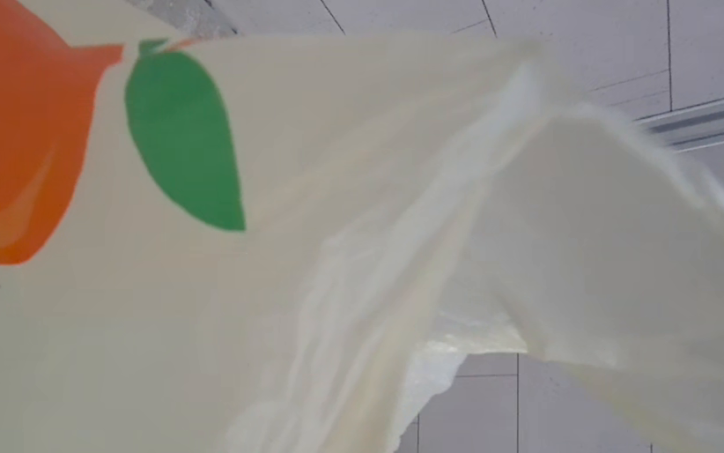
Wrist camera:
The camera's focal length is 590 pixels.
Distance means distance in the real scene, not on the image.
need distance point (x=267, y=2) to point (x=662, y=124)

about 0.460 m

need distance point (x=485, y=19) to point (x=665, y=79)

about 0.215 m

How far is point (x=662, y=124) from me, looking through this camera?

about 0.787 m

